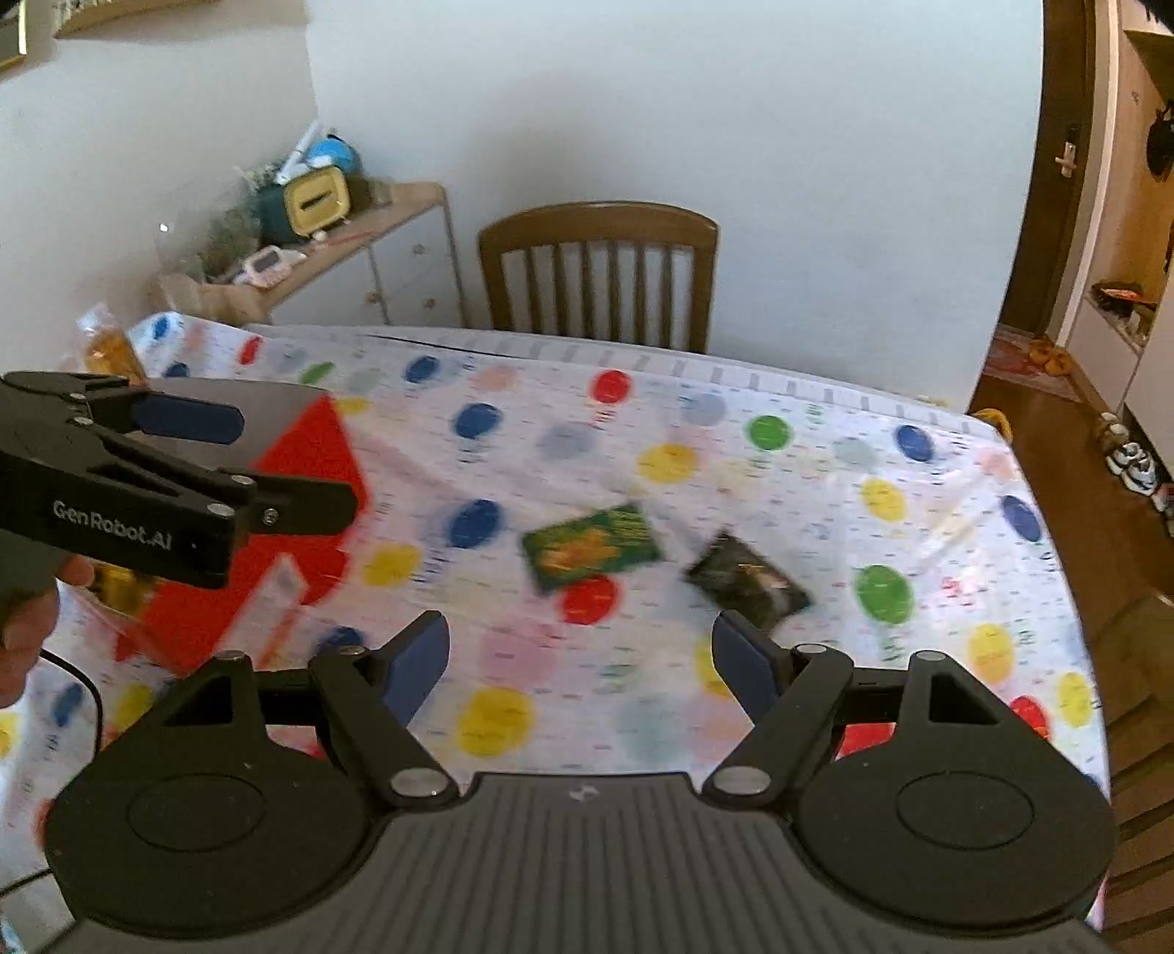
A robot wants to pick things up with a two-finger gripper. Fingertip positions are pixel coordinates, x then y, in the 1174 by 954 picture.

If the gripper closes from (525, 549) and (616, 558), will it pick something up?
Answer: No

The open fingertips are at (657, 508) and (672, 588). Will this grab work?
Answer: No

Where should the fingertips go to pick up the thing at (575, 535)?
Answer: [[589, 509], [594, 589]]

